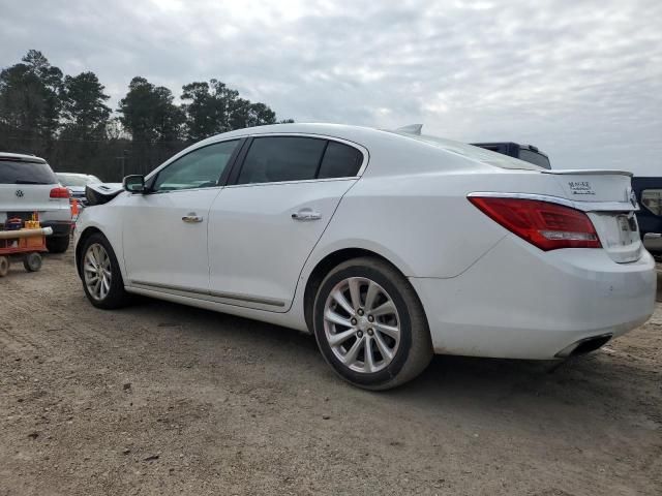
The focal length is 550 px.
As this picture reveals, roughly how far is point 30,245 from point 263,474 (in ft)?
20.9

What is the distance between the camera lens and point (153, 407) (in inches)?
116

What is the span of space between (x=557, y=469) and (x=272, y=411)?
1415mm

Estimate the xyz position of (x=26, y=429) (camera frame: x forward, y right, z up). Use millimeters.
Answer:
(2684, -1497, -892)

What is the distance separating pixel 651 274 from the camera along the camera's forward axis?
118 inches

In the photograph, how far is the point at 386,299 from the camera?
3123mm

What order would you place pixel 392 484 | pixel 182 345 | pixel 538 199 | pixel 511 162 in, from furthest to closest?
pixel 182 345 > pixel 511 162 > pixel 538 199 > pixel 392 484

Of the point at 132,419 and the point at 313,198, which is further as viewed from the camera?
the point at 313,198

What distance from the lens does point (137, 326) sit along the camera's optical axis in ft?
15.0

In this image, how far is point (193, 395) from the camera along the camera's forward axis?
3.14 meters

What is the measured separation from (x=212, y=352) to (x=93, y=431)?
130 centimetres

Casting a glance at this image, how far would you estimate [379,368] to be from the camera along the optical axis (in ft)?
10.2

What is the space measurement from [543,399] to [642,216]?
5.01 m

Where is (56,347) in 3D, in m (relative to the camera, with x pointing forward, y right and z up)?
(3.97, -2.00, -0.73)

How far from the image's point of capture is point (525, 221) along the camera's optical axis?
2641mm

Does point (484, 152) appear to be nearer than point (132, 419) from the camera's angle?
No

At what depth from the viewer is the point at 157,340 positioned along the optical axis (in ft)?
13.7

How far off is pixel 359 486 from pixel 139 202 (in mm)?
3355

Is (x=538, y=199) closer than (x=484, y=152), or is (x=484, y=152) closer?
(x=538, y=199)

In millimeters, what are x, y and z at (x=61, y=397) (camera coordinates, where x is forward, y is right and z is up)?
(3064, -1512, -839)

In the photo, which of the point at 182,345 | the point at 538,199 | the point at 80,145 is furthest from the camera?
the point at 80,145

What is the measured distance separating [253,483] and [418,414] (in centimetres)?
104

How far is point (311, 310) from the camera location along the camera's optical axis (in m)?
3.48
